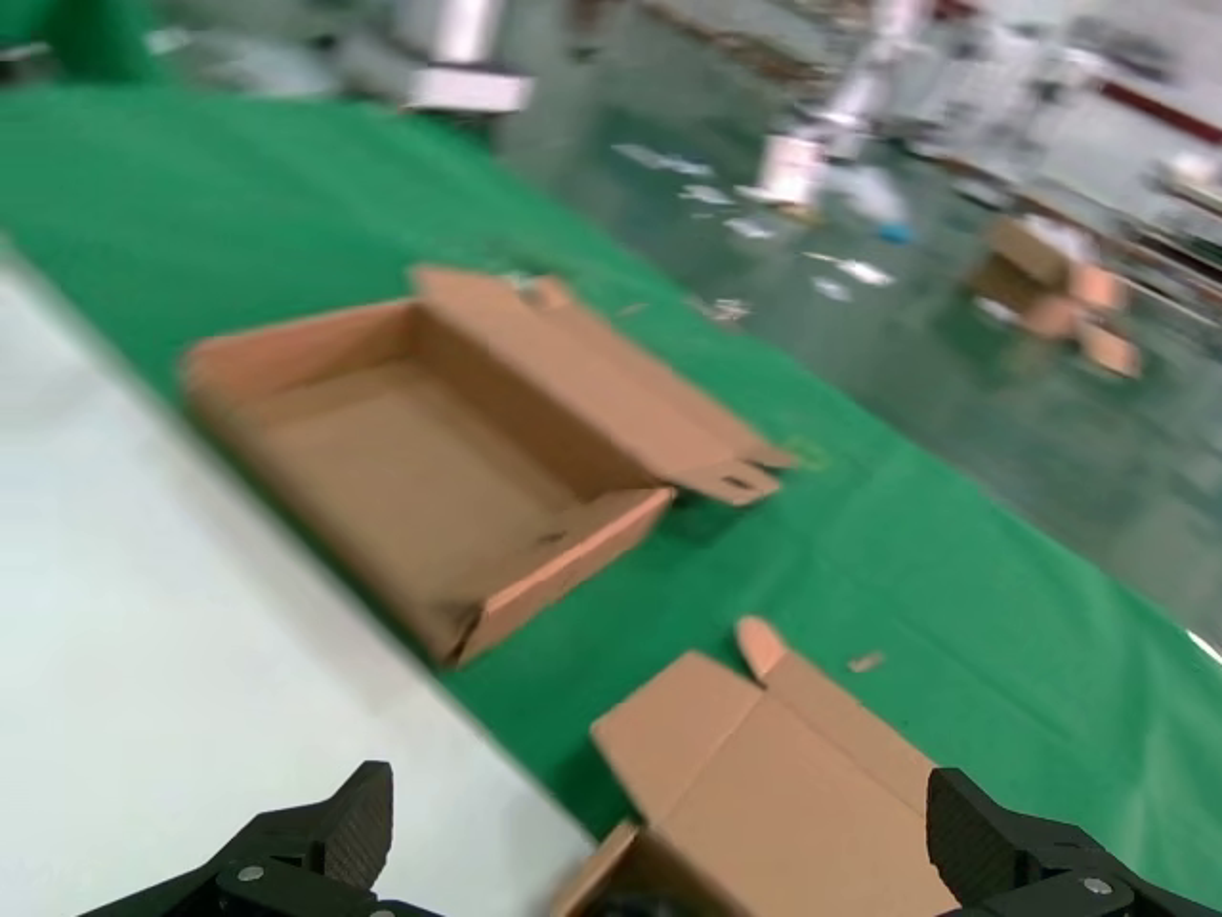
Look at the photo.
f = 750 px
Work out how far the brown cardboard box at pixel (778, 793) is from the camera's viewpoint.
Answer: ~36.0 cm
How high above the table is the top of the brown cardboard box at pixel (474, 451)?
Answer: ~5.0 cm
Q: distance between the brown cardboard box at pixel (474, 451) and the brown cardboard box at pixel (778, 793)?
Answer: ~29.6 cm
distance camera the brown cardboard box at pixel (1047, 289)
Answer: ~363.8 cm
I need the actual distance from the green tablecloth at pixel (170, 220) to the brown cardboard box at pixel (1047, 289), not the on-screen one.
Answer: ~397.2 cm
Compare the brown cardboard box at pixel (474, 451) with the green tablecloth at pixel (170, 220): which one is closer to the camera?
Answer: The brown cardboard box
